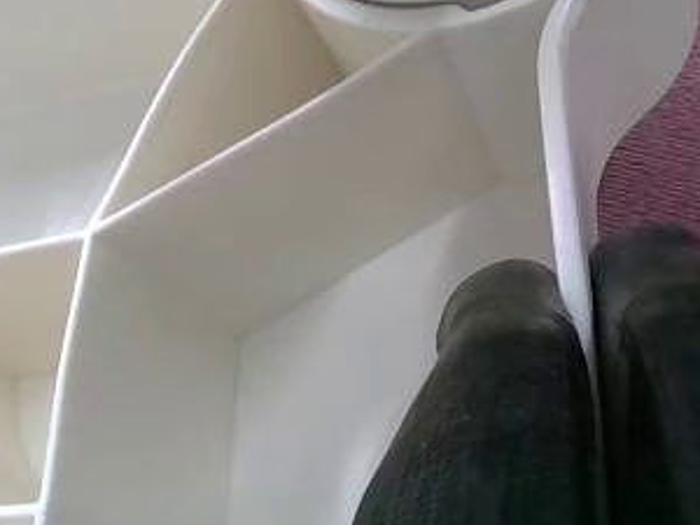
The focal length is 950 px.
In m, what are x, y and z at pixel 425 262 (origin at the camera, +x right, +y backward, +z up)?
(0.012, -0.150, 0.000)

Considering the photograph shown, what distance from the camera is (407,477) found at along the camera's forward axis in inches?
2.59

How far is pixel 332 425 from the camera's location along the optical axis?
149 millimetres

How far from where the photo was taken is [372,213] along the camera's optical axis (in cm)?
15.0

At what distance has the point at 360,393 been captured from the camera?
147 mm

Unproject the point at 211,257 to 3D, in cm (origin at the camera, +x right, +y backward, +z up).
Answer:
(-2.1, -15.7, 0.1)

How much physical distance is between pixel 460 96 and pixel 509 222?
23 millimetres

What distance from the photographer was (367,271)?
0.514 feet

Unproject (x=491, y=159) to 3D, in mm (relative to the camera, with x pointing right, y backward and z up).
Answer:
(21, -141, 15)

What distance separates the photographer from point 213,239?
154 mm

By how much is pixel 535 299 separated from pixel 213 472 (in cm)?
9.1

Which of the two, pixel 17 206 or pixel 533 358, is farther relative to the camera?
pixel 17 206

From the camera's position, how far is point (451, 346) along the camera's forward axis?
0.080m

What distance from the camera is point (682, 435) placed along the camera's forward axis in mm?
59

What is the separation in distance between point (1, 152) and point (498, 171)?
129 millimetres

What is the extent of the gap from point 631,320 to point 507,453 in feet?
0.053

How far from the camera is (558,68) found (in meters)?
0.115

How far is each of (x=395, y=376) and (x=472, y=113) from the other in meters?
0.040

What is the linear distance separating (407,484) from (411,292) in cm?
8.5
